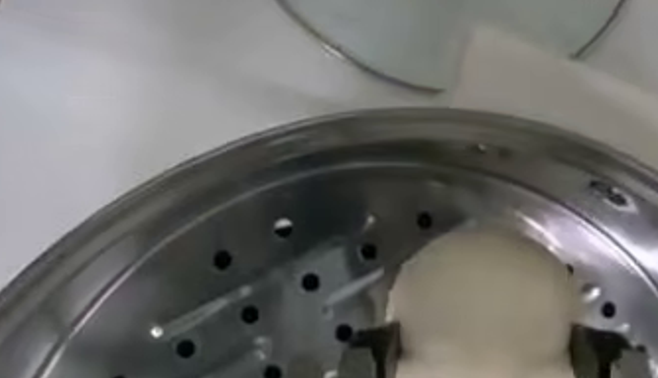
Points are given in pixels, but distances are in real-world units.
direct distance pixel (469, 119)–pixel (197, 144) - 22 centimetres
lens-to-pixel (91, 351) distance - 26 centimetres
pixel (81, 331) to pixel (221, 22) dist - 22 centimetres
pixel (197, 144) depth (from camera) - 40 centimetres
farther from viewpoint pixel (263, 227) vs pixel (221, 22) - pixel (221, 22)
